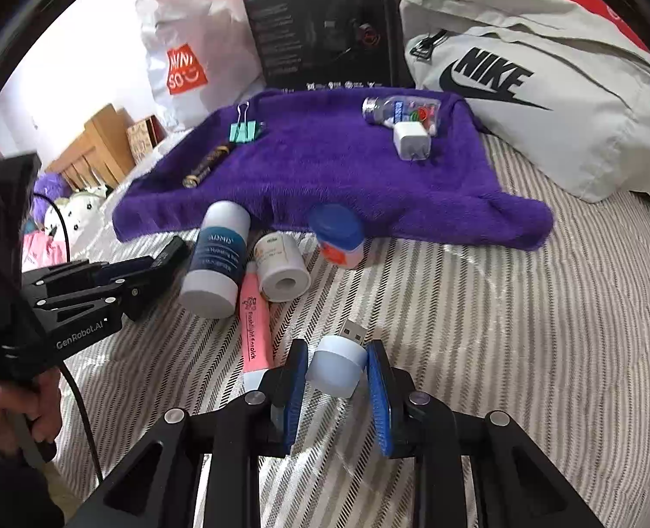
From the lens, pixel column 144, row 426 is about 12.0 centimeters away.
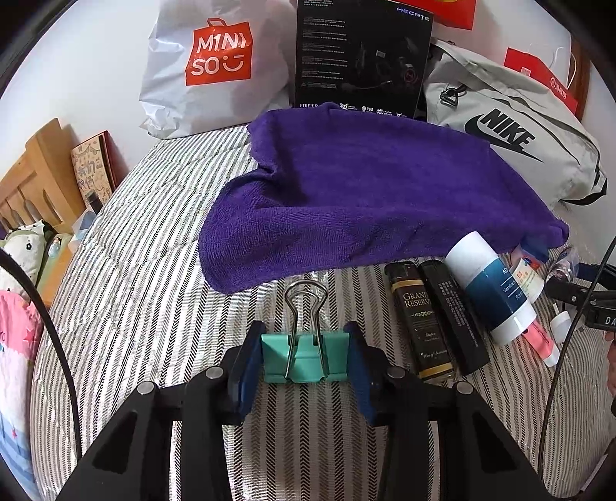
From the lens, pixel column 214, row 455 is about 4.2 centimeters away.
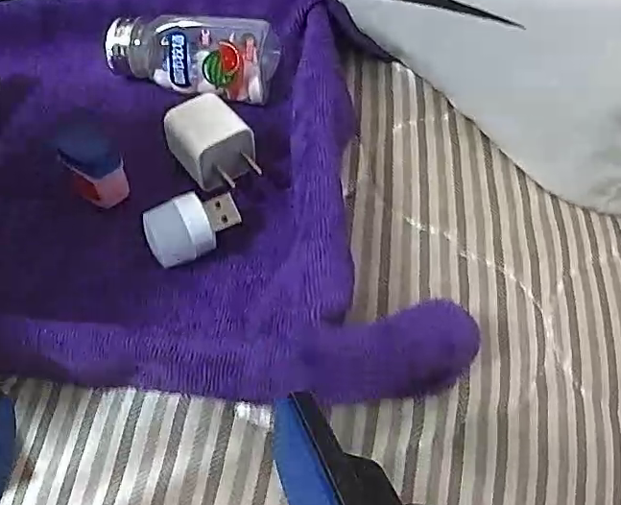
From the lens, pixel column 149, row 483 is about 17.8 centimeters away.
